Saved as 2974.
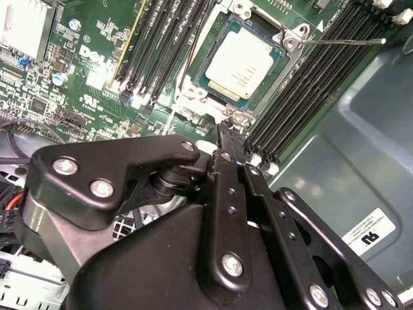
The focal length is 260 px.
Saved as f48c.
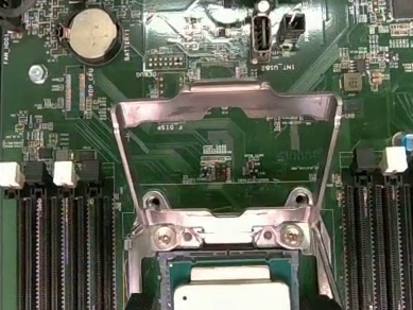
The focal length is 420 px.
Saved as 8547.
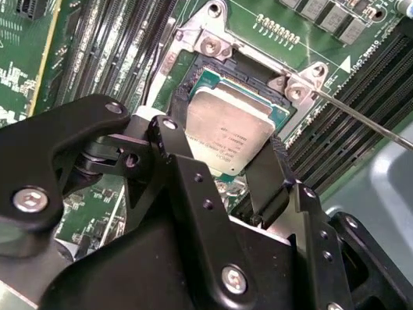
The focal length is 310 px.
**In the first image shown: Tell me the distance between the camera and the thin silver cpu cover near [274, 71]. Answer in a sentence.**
Relative to the camera, the thin silver cpu cover near [274, 71] sits at a depth of 20.7 centimeters.

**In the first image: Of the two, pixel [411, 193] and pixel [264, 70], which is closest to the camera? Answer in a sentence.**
Between pixel [411, 193] and pixel [264, 70], the one more in the foreground is pixel [411, 193].

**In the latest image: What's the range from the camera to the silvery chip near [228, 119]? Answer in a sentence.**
The image puts the silvery chip near [228, 119] at a depth of 14.4 centimeters.

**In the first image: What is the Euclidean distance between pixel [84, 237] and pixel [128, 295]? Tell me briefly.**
Straight-line distance, pixel [84, 237] to pixel [128, 295]: 2.2 centimeters.

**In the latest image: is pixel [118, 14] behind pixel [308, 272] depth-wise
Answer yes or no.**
Yes.

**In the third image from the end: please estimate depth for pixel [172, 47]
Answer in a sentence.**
Seen from the camera, pixel [172, 47] lies at a depth of 19.4 centimeters.

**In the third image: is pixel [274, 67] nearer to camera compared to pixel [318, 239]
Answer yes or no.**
No.

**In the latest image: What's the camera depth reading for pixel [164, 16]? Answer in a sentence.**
The camera sees pixel [164, 16] at a depth of 12.7 centimeters.

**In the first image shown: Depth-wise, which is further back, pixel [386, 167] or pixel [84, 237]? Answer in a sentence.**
Between pixel [386, 167] and pixel [84, 237], the greater distance from the camera belongs to pixel [386, 167].

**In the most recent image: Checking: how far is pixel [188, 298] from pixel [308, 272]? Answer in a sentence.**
Taking depth into account, pixel [188, 298] and pixel [308, 272] are 3.4 centimeters apart.

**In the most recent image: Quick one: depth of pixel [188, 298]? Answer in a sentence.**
The camera sees pixel [188, 298] at a depth of 6.4 centimeters.

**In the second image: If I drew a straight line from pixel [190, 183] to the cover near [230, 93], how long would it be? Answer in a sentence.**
The Euclidean distance from pixel [190, 183] to the cover near [230, 93] measures 3.7 centimeters.

